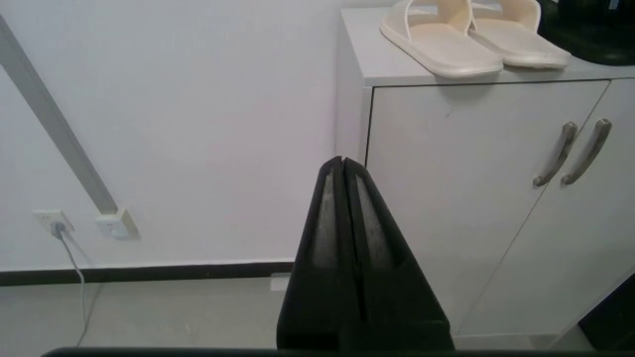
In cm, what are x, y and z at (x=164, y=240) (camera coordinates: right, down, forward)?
(-35.6, 13.7, 76.6)

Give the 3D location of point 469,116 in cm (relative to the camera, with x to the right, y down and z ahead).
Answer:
(15.0, -6.4, 31.2)

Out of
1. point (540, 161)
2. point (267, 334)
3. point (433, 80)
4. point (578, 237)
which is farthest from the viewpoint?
point (267, 334)

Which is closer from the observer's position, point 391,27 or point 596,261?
point 391,27

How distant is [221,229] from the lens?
750mm

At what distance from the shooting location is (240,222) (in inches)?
29.06

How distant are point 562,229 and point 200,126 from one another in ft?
1.91

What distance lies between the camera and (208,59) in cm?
50.9

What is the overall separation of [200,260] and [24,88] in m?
0.49

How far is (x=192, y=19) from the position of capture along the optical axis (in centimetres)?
47.4

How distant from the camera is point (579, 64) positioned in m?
0.30

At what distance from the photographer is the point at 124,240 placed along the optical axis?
760mm

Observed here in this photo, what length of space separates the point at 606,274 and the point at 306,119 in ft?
1.82

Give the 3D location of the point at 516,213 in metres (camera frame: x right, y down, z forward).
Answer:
(0.256, 0.040, 0.409)

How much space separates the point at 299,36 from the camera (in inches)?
19.41

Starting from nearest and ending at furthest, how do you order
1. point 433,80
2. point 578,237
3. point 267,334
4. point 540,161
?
1. point 433,80
2. point 540,161
3. point 578,237
4. point 267,334

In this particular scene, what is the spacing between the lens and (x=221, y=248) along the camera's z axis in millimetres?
794

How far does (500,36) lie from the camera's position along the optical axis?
12.24 inches

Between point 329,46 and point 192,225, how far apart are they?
492 mm

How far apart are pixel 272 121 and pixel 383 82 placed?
325 millimetres

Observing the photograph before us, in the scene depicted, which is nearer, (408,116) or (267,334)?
(408,116)

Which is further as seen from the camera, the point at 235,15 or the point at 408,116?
the point at 235,15

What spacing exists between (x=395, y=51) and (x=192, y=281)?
77.4 cm
